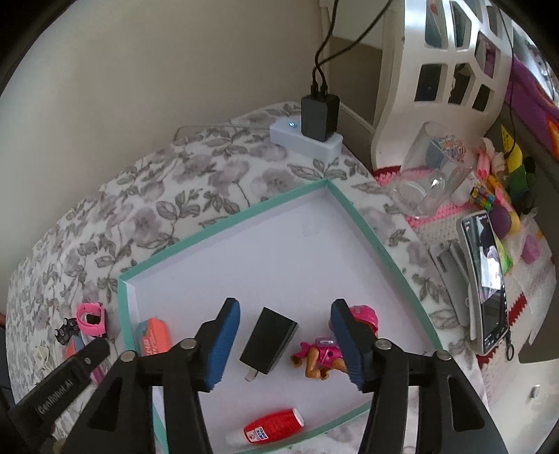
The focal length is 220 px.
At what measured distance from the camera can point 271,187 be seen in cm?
28.8

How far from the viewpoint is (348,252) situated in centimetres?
23.1

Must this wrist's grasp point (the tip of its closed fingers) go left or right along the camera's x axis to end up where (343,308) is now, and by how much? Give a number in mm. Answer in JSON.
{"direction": "right", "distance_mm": 29}

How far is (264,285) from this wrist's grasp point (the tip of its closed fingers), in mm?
96

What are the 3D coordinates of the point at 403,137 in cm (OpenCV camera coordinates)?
(18.2, -16.6, 26.0)

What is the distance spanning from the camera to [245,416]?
0.160 metres

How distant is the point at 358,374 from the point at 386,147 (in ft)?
1.029

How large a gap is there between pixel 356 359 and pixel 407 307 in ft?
0.504

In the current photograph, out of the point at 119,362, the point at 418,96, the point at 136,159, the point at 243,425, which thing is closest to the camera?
the point at 119,362

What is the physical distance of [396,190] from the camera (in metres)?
0.273

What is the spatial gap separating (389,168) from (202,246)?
0.970 feet

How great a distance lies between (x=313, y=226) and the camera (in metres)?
0.251

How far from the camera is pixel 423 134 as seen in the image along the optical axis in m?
0.180

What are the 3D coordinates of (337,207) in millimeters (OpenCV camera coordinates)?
(66, -47, 253)

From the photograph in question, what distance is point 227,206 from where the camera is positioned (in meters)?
0.280

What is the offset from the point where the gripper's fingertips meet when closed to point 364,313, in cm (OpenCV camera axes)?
(6.6, 1.9, 3.4)

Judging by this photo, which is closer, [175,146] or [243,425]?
[243,425]

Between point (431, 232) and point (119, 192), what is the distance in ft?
1.816

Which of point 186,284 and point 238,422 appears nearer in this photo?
point 238,422

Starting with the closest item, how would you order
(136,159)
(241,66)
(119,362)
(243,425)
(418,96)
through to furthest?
(119,362) → (243,425) → (418,96) → (241,66) → (136,159)

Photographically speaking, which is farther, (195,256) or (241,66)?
(241,66)

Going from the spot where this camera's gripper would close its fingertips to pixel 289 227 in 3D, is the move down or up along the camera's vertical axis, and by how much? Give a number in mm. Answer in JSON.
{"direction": "up", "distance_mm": 58}

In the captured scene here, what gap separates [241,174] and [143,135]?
0.972 feet

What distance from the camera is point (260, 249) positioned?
24.2 centimetres

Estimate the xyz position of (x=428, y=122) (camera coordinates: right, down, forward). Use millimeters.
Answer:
(175, -149, 183)

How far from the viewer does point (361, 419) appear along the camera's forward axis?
0.149m

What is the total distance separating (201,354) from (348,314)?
67 millimetres
